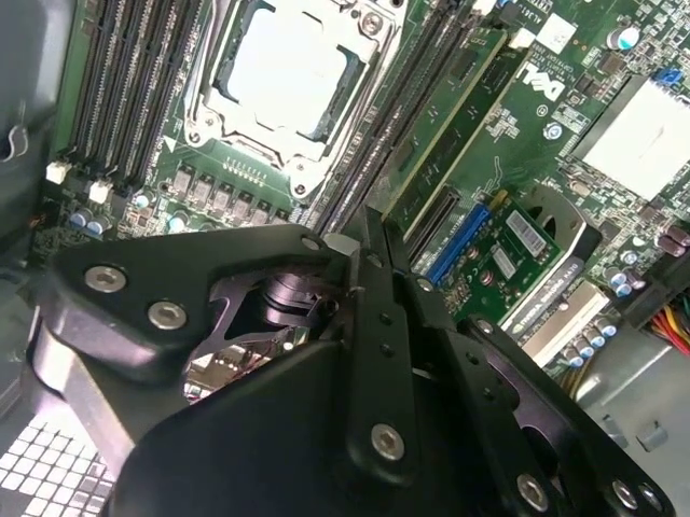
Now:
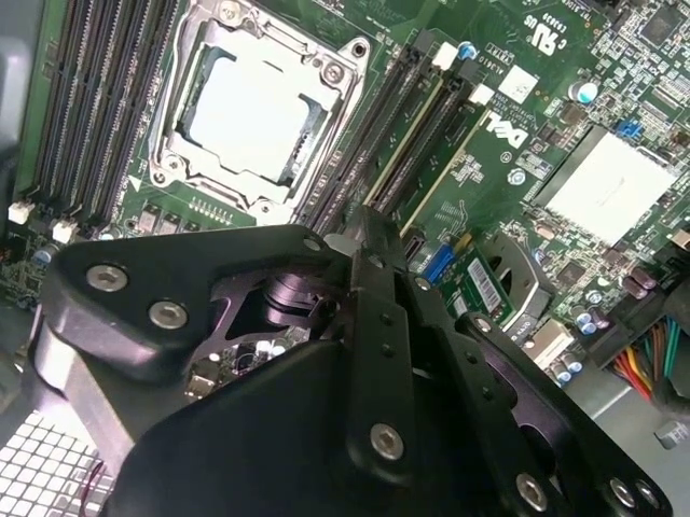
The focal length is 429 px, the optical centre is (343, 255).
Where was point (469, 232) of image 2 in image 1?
[504, 189]
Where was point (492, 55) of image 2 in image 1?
[530, 3]
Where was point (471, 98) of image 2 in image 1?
[511, 45]
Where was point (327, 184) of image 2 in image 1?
[362, 141]
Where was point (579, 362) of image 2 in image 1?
[613, 325]
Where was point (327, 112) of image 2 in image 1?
[364, 64]
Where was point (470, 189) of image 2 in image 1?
[505, 144]
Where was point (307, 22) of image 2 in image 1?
out of view
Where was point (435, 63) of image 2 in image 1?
[475, 8]
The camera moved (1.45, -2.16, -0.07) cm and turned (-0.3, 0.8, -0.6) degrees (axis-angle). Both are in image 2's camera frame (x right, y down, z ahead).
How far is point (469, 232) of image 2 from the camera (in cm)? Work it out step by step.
Match in image 1: (504, 189)
Lens distortion: small
With the camera's turn undone = (504, 189) rotated by (0.3, -0.8, 0.6) degrees = (498, 189)
Shift in y = 189 - 232 = -43 px
Pixels from centre = 189 - 255 = -66 px
Depth = (focal length * move down - pixels from centre * move ahead) / shift = (429 * (-2.16) - (-66) * (-0.07)) / (-43) = (-926.64 - 4.62) / (-43) = -931.26 / (-43) = 21.7 cm
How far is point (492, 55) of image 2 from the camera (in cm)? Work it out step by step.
Match in image 1: (530, 3)
Lens distortion: small
With the camera's turn undone = (530, 3) rotated by (0.3, -0.8, 0.6) degrees = (526, 3)
Shift in y = 3 - 55 = -52 px
Pixels from centre = 3 - 255 = -252 px
Depth = (focal length * move down - pixels from centre * move ahead) / shift = (429 * (-2.16) - (-252) * (-0.07)) / (-52) = (-926.64 - 17.64) / (-52) = -944.28 / (-52) = 18.2 cm
